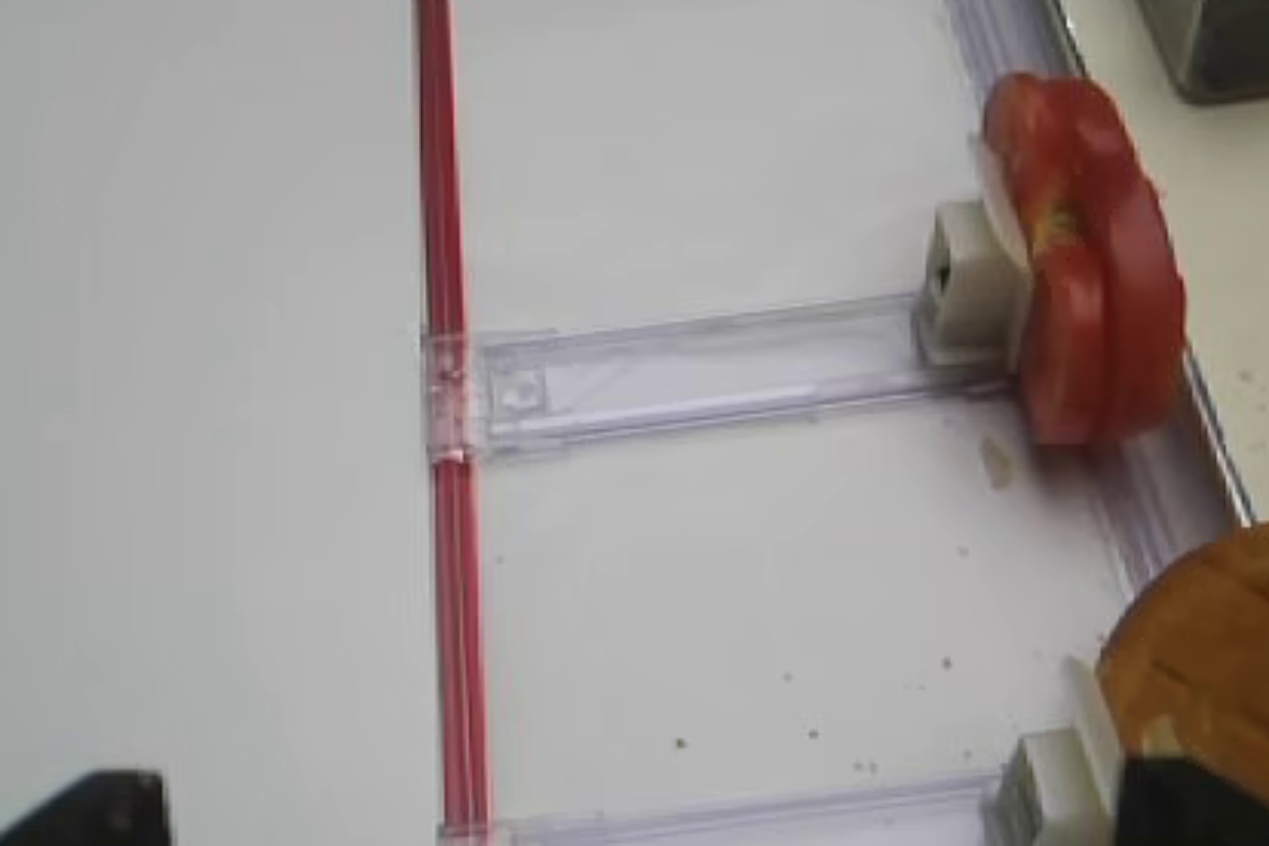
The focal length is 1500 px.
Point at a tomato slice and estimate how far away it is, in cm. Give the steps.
Pixel: (1062, 369)
Edges: (1063, 240), (1063, 442)
Size in the image = 442 - 240 = 202 px
Physical size ≈ 4.6 cm
Distance from the camera = focal length × physical size / size in the image = 1500 × 4.6 / 202 = 34.2 cm
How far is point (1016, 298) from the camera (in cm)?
35.9
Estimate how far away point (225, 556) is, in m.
0.38
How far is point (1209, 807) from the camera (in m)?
0.11
